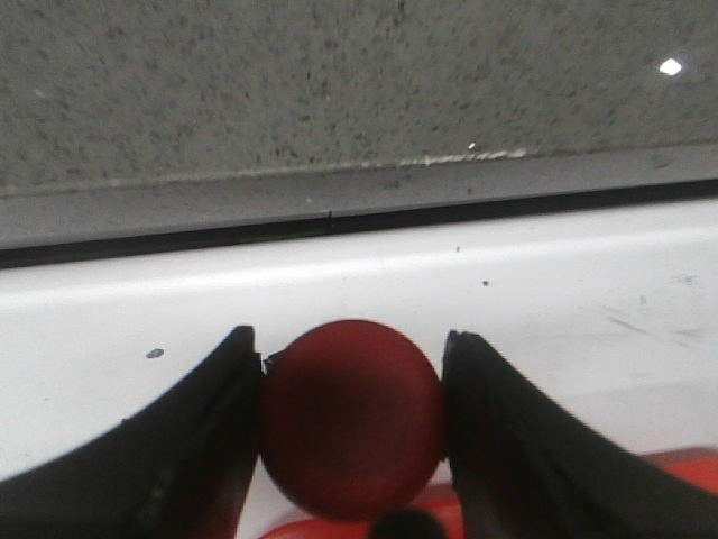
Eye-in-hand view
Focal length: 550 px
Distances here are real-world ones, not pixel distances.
Q: Work out how far the spot at pixel <194, 25> is from the spot at pixel <153, 353>.
A: 14.7 cm.
Q: Say whether the spot at pixel <194, 25> is located less than 50 cm from the camera that shot this. Yes or no?
A: Yes.
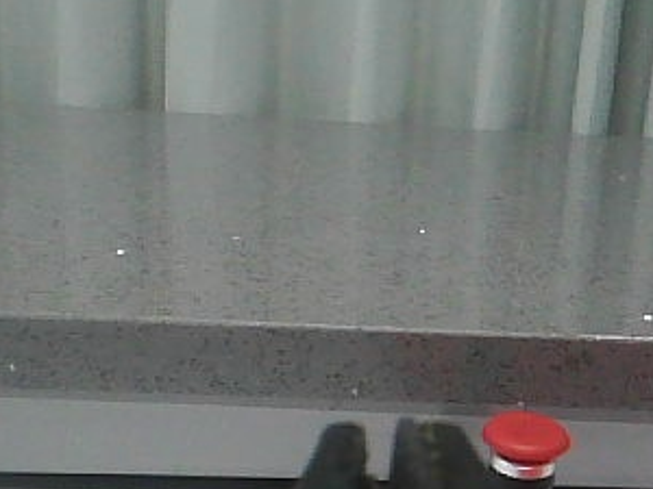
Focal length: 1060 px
Q: Work out how far the spot at pixel <190, 248> is from the spot at pixel <77, 257>.
A: 6.5 cm.
Q: Say whether the spot at pixel <77, 257> is located less than 100 cm from the camera that shot this. Yes or no?
A: Yes.
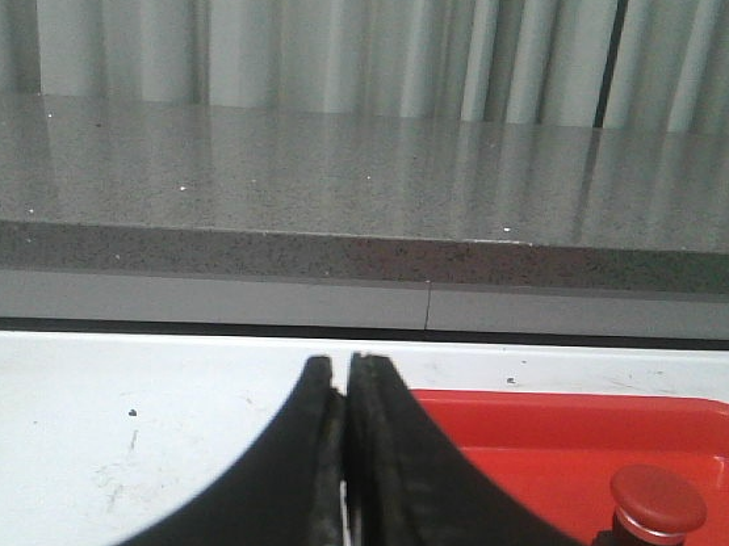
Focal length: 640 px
Q: Work out how far the spot at pixel <193, 319> is from the spot at pixel <80, 0>.
A: 65.6 cm.
Q: Say whether the spot at pixel <109, 374> is located less than 90 cm from the camera that shot this. Yes or no?
A: Yes.
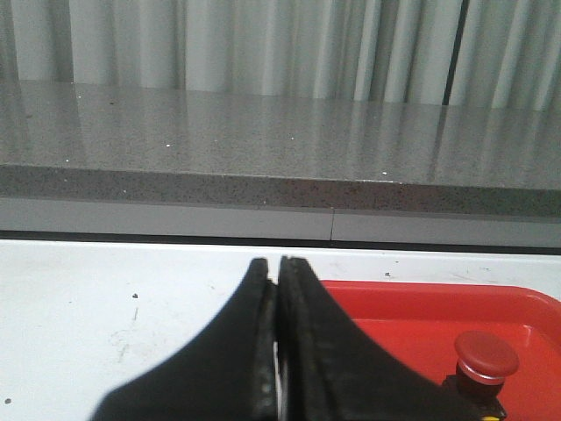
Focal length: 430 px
Q: Work out how far the spot at pixel <105, 388> is from the spot at pixel <105, 67>.
A: 86.9 cm.
Q: Say whether the spot at pixel <105, 67> is located less than 60 cm from the camera that shot this. Yes or no?
A: No.
